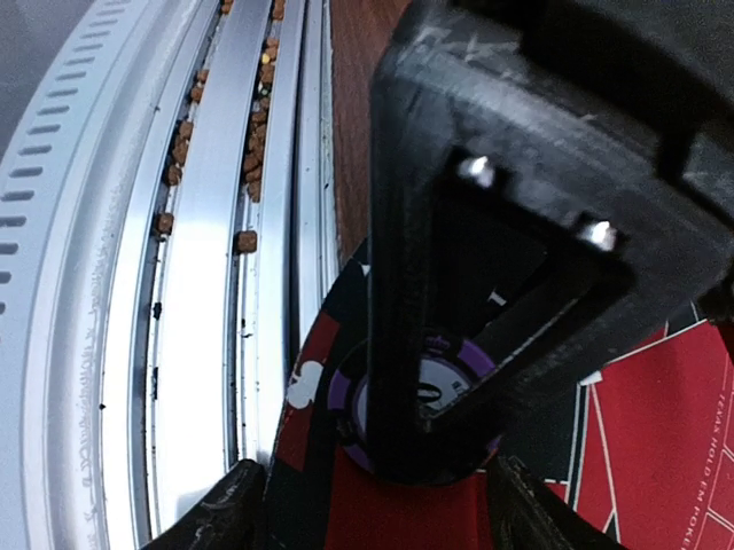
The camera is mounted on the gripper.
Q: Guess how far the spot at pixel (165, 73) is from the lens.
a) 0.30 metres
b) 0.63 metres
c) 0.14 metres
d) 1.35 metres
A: c
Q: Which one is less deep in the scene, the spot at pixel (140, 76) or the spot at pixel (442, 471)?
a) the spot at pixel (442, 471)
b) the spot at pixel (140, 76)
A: a
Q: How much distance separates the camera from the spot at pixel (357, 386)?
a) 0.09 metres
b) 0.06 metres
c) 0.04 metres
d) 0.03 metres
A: a
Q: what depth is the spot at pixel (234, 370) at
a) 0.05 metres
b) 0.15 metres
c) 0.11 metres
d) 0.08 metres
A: c
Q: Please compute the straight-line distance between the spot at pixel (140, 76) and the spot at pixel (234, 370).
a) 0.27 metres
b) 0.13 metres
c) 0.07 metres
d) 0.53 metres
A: b
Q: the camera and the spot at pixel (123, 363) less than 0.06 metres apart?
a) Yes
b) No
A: b
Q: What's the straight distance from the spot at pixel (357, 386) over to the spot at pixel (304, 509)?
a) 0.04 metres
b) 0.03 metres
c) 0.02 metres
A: a
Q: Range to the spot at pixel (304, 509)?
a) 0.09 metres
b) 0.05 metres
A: a
